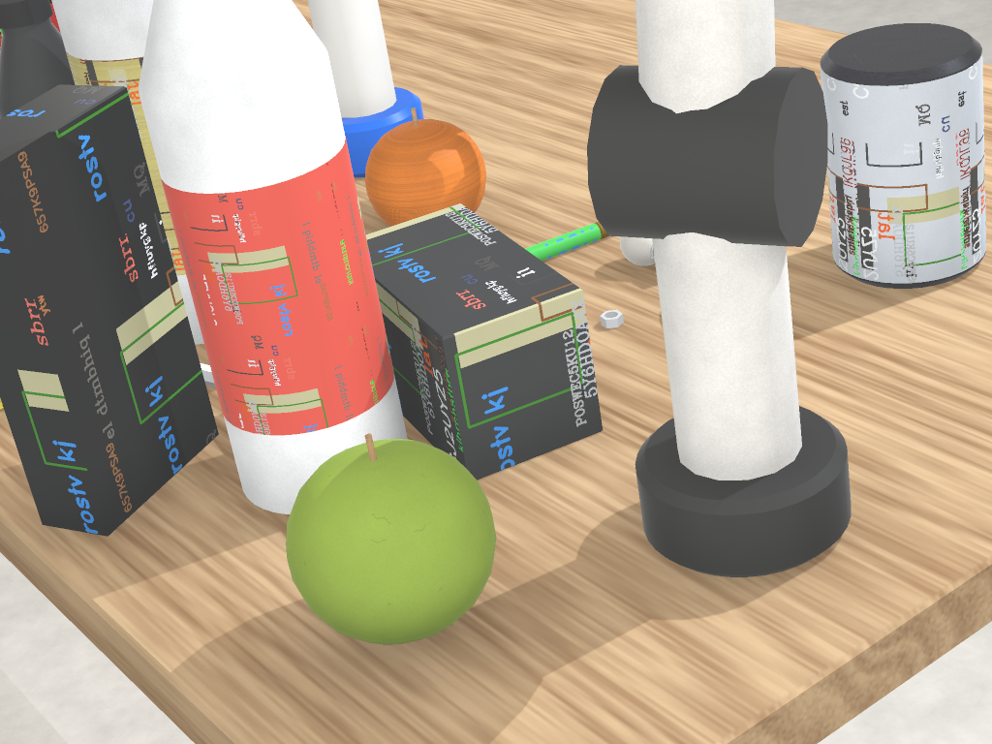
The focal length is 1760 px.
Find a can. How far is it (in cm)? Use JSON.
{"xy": [906, 154], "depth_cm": 80.9}
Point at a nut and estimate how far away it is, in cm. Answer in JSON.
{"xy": [611, 319], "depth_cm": 85.5}
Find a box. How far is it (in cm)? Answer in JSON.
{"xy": [483, 341], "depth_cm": 72.9}
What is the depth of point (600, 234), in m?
0.944
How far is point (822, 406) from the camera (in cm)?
76.4
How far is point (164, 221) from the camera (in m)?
0.879
